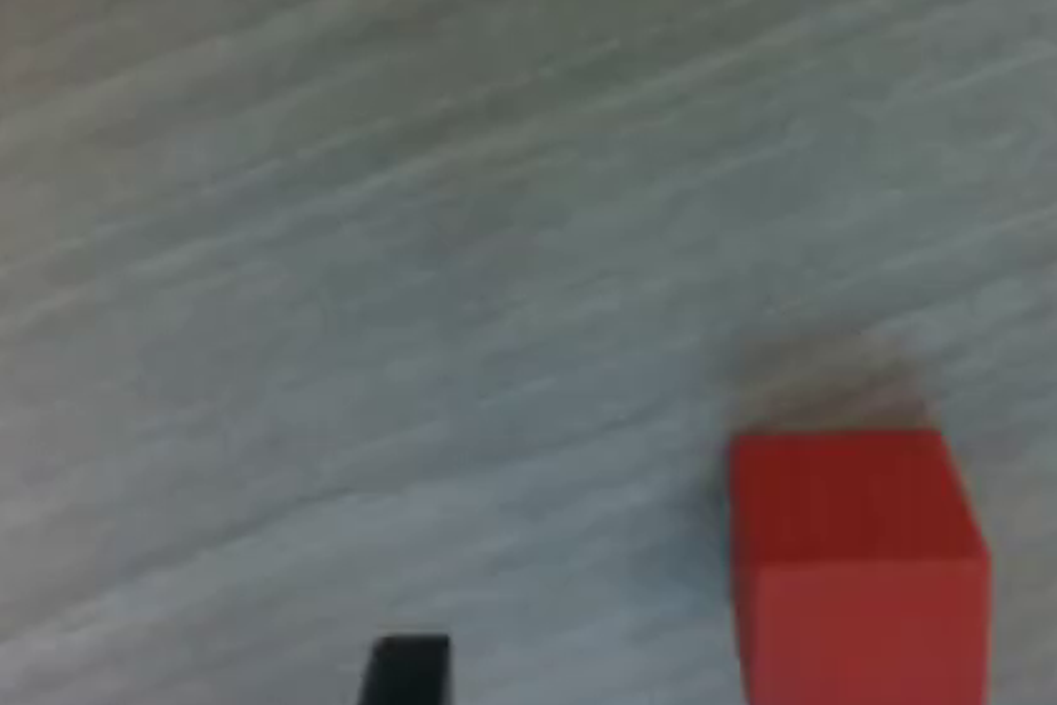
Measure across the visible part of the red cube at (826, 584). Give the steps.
Real span ≈ 2.7 cm
Opposite edges: (736, 584), (987, 584)
Span in pixels = 987 - 736 = 251 px
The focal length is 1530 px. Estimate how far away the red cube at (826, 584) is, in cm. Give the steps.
Depth = focal length × real span / span in pixels = 1530 × 2.7 / 251 = 16.5 cm
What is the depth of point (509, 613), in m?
0.198
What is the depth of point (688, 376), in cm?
18.5
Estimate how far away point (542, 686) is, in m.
0.202
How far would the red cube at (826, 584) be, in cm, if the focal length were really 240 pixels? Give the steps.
Depth = focal length × real span / span in pixels = 240 × 2.7 / 251 = 2.6 cm
